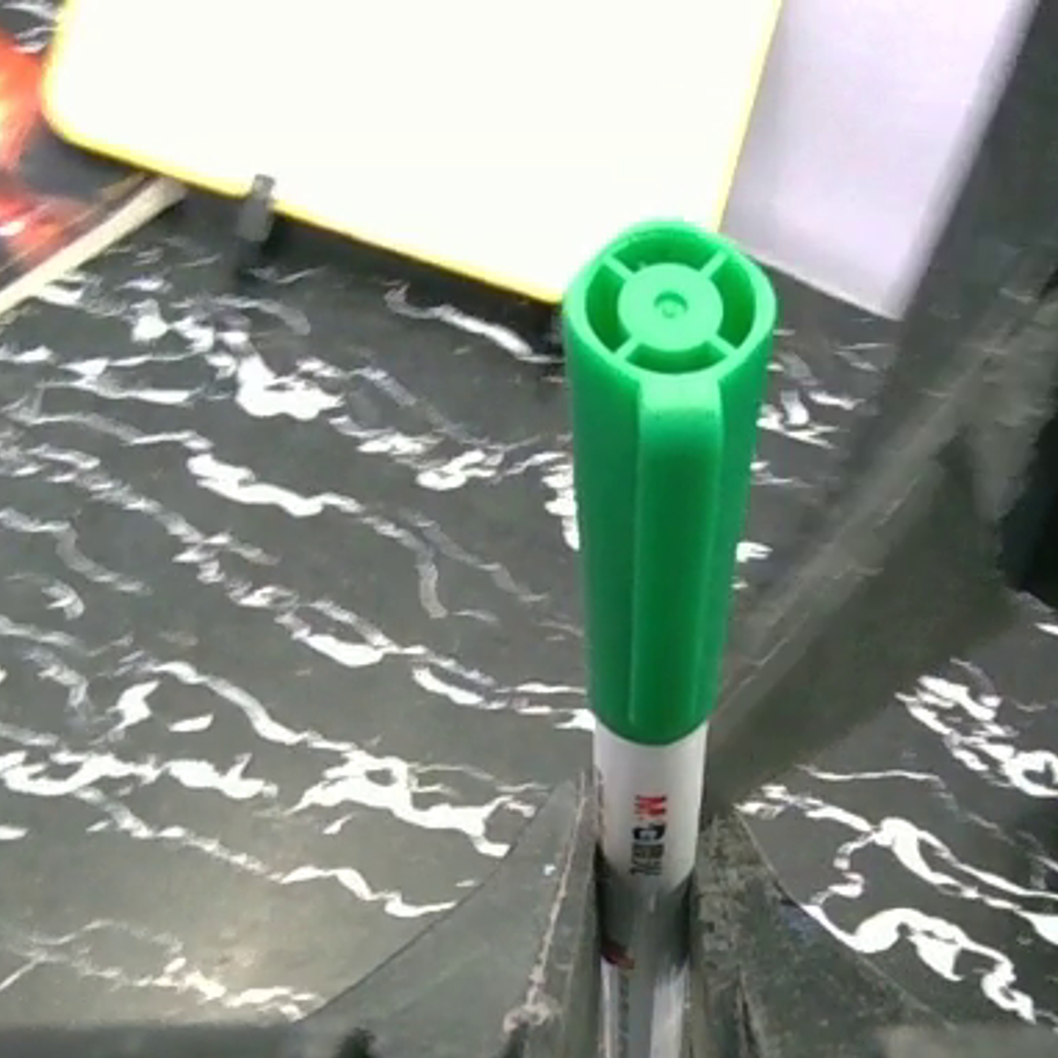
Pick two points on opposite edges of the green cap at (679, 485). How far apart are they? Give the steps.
True size: about 1.1 cm
Opposite edges: (574, 470), (747, 496)
Size in the image = sqrt((747 - 574)^2 + (496 - 470)^2) = 175 px
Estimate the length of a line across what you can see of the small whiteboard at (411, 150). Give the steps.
True size: about 29.2 cm
Opposite edges: (92, 150), (738, 150)
Size in the image = 738 - 92 = 646 px
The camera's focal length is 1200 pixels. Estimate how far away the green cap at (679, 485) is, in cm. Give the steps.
Distance = focal length * true size / size in the image = 1200 * 1.1 / 175 = 7.5 cm
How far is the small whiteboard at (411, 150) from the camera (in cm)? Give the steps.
Distance = focal length * true size / size in the image = 1200 * 29.2 / 646 = 54.2 cm
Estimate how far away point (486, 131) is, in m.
0.553
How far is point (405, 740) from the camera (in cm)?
44.7
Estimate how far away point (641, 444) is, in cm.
6.9
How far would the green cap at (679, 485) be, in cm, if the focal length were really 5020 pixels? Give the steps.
Distance = focal length * true size / size in the image = 5020 * 1.1 / 175 = 31.6 cm
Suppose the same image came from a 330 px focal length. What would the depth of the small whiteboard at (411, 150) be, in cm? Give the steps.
Distance = focal length * true size / size in the image = 330 * 29.2 / 646 = 14.9 cm
